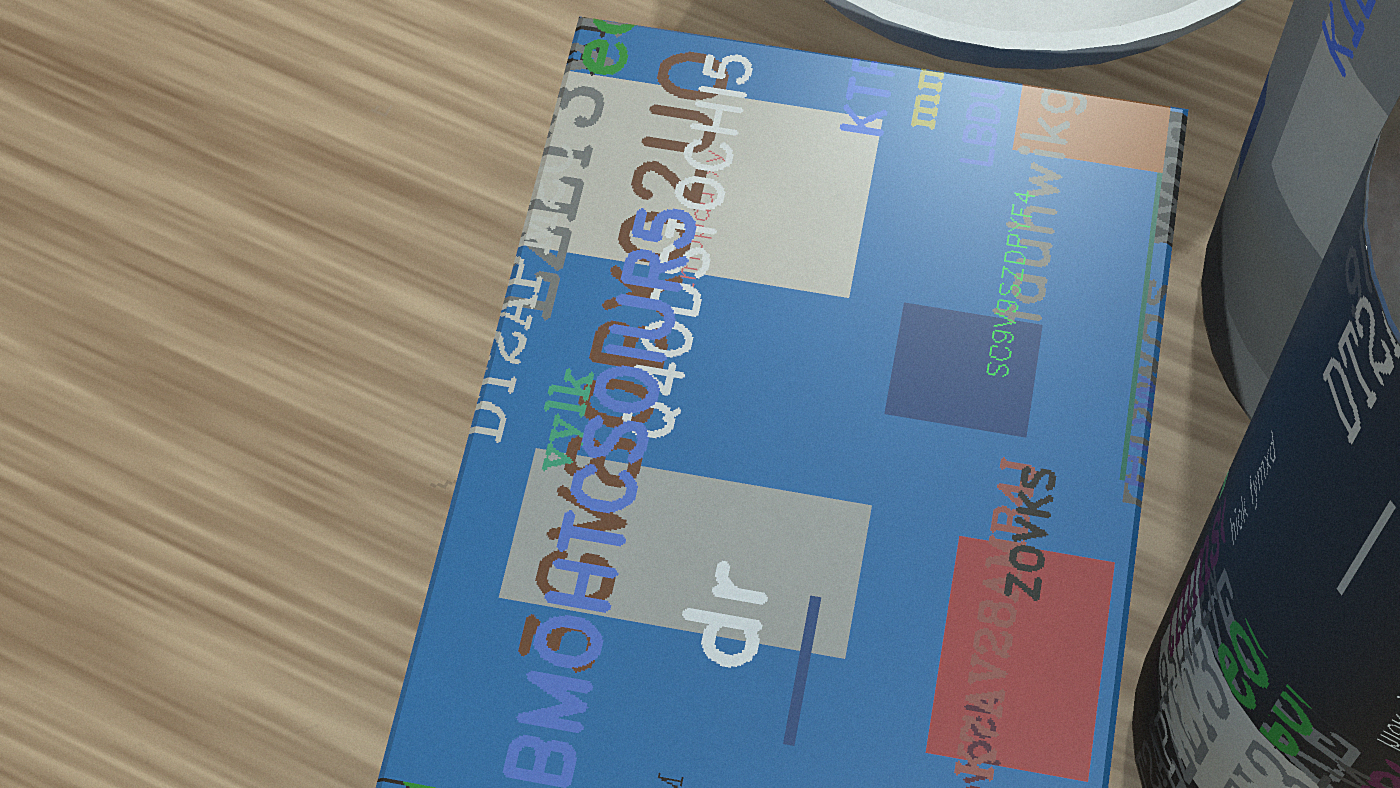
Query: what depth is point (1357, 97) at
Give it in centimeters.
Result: 26.2 centimeters
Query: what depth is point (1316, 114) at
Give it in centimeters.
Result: 27.4 centimeters
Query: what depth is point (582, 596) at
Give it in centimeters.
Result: 27.9 centimeters
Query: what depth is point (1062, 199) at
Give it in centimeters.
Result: 30.3 centimeters
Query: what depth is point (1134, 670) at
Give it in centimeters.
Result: 31.3 centimeters
